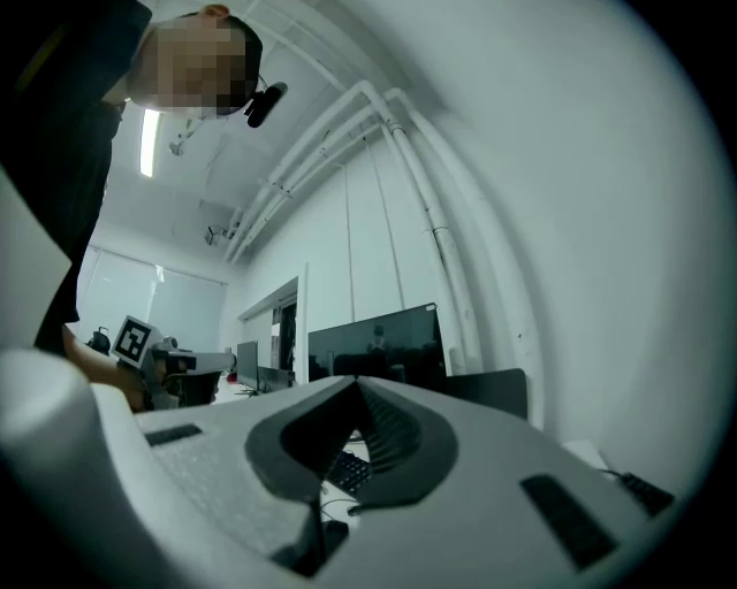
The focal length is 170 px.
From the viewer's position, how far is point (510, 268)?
455 mm

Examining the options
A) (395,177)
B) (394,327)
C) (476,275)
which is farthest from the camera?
(395,177)

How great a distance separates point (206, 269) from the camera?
2.45m

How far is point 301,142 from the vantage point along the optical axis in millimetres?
1206

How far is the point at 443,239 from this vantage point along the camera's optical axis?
0.65 m

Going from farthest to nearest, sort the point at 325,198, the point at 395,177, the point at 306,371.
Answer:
the point at 325,198, the point at 306,371, the point at 395,177

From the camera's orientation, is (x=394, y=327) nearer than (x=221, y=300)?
Yes

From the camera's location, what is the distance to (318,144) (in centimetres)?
146.1

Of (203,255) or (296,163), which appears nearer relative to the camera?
(296,163)

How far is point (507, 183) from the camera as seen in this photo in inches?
21.90

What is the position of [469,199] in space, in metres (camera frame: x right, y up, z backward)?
(0.432, 0.379, -0.592)

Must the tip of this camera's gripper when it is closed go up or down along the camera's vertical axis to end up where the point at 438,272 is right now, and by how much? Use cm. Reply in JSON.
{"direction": "up", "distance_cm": 13.1}

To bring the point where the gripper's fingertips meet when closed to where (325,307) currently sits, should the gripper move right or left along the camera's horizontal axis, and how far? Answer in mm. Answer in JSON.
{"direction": "left", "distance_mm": 238}

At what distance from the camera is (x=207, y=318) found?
91.51 inches

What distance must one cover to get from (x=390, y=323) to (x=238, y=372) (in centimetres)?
168.3

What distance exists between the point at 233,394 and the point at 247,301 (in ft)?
5.36

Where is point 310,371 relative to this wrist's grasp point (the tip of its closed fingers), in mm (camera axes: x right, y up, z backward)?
(-234, -311, -654)

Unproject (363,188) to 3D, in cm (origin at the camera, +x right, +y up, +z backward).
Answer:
(0.9, 78.6, -118.8)

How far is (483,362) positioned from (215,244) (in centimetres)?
389.9

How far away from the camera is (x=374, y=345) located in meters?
0.55

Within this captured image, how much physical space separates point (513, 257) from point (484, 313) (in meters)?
0.22

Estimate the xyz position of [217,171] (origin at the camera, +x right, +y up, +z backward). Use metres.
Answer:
(-2.252, 1.890, -1.910)

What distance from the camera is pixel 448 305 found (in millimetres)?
563

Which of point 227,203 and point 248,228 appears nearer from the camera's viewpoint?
point 248,228

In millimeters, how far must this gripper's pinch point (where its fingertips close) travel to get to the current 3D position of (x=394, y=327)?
427

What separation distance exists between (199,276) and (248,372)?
234.4 centimetres

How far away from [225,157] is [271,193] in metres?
1.17
